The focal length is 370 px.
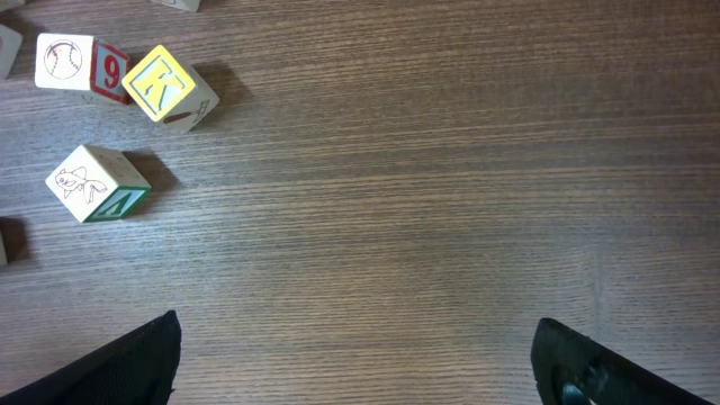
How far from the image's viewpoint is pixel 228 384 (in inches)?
8.52

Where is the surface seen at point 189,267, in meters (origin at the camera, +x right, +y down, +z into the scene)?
(-0.100, 0.039, 0.218)

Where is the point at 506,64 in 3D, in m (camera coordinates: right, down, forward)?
(0.086, -0.079, 0.209)

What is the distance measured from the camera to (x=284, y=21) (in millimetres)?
215

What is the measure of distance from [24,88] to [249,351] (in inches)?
8.38

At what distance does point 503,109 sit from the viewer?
8.21 inches

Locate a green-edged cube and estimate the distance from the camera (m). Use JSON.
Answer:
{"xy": [98, 183], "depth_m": 0.189}

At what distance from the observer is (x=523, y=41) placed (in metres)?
0.208

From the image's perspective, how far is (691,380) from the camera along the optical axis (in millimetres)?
203

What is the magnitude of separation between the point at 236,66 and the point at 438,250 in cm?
16.0

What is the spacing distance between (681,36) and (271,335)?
29.0cm

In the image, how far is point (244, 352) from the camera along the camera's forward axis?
21.6cm

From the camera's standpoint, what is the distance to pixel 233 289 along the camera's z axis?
21.6 cm

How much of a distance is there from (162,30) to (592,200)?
0.272 metres

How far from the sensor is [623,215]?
0.672ft
